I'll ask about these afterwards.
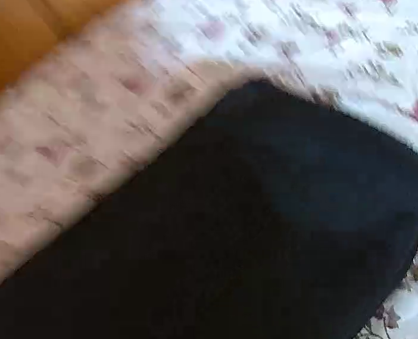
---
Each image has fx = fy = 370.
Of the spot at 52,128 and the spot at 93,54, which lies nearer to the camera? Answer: spot at 52,128
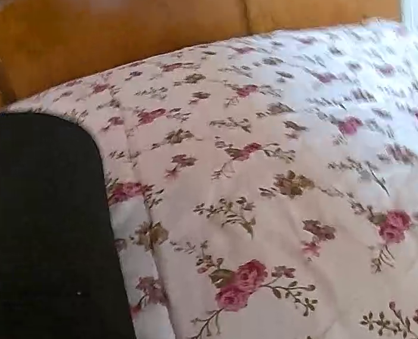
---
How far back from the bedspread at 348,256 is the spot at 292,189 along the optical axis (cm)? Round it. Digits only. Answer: 5
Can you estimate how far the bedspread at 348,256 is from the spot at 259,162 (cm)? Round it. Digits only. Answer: 10
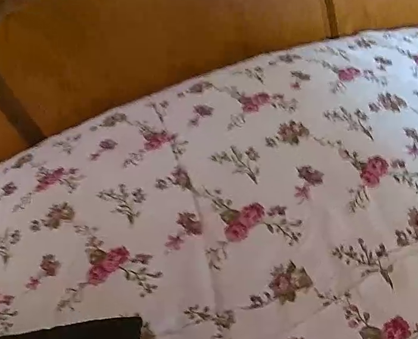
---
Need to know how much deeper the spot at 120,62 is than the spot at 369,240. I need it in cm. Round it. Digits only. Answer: 18
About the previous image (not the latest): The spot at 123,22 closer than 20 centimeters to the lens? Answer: no
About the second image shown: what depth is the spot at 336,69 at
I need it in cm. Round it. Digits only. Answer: 40
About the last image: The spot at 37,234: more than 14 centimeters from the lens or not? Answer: yes
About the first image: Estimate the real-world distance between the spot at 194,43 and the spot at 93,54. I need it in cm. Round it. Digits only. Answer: 14
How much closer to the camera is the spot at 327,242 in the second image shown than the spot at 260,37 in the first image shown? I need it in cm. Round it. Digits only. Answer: 14
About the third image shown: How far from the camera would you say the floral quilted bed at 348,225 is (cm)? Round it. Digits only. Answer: 21
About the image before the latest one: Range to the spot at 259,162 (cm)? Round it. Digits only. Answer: 26
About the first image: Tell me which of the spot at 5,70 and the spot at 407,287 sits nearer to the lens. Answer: spot at 407,287
